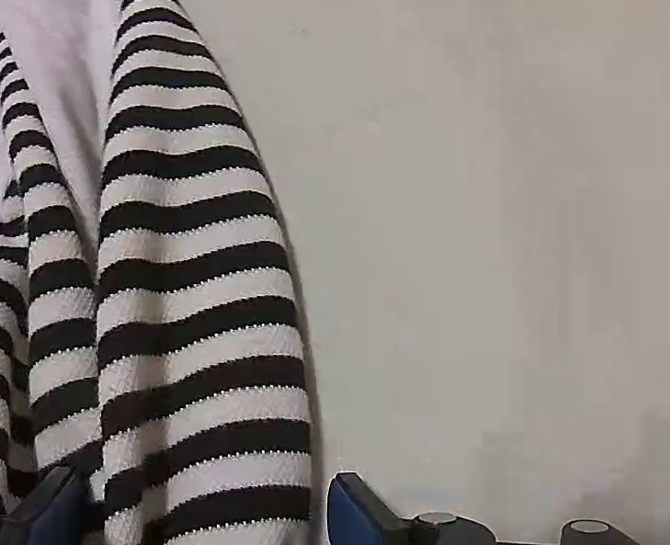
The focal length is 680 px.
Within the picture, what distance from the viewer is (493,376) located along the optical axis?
0.182 metres

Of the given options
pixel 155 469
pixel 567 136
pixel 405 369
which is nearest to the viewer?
pixel 155 469

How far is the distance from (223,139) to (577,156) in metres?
0.113

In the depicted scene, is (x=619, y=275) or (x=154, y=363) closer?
(x=154, y=363)

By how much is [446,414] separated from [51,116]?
0.147m

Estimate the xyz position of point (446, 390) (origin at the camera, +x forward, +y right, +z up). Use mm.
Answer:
(180, 30, -31)

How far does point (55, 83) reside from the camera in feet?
0.668

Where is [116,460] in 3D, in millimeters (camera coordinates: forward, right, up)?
(145, -49, -43)

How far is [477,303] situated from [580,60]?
0.348 feet

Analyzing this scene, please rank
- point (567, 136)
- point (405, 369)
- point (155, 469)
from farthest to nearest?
point (567, 136), point (405, 369), point (155, 469)

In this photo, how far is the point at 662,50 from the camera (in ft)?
0.763

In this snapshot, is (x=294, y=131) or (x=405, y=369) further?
(x=294, y=131)

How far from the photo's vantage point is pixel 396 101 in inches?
8.74

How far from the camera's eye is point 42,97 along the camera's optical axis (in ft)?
0.655

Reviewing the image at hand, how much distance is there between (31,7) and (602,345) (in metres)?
0.226

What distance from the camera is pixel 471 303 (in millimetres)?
191

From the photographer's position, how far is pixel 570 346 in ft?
0.606

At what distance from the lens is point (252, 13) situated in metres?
0.243

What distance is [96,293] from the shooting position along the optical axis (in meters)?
0.169

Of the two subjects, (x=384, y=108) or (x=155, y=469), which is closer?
(x=155, y=469)

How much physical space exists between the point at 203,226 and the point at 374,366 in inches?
2.32

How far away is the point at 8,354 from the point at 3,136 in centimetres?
8.8

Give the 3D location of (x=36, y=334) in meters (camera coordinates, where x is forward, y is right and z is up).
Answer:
(0.163, -0.076, -0.016)
